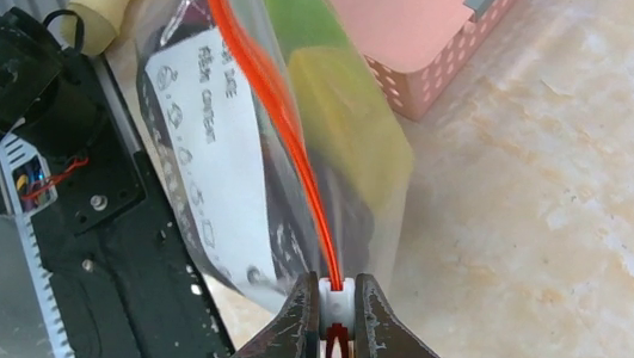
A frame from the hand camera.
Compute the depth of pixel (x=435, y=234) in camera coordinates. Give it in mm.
Roughly 369 mm
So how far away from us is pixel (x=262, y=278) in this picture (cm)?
Roughly 17.0 cm
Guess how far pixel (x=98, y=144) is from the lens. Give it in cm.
Roughly 47.8 cm
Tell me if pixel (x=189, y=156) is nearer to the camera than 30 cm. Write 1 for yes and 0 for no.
1
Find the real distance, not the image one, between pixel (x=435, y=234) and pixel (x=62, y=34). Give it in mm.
Roughly 389 mm
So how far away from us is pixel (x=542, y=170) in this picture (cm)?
Roughly 36.5 cm
